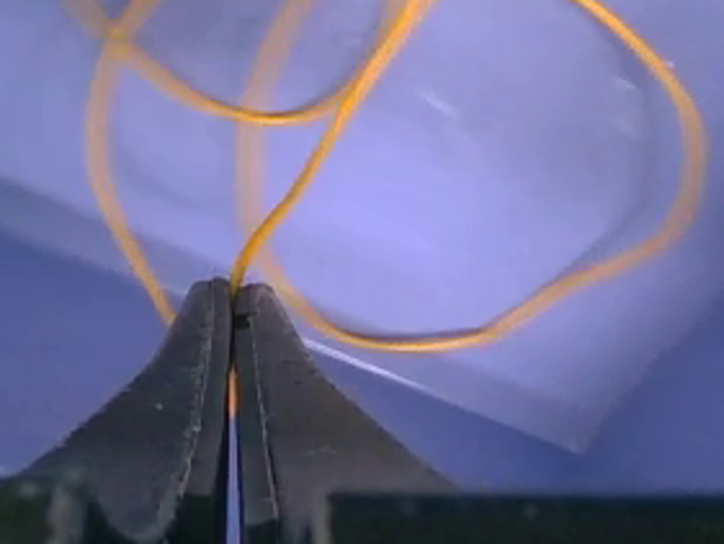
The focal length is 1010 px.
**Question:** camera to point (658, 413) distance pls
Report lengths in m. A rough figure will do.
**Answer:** Depth: 0.26 m.

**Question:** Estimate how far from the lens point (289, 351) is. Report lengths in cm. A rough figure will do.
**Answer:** It's 11 cm away.

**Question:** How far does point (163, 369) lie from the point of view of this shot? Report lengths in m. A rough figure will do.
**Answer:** 0.11 m or so.

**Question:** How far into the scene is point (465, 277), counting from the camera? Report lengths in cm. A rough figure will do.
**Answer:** The depth is 25 cm.

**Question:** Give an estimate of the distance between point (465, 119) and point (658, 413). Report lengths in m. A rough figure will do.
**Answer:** Estimated: 0.09 m.

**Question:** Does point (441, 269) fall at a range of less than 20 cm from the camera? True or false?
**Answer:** false

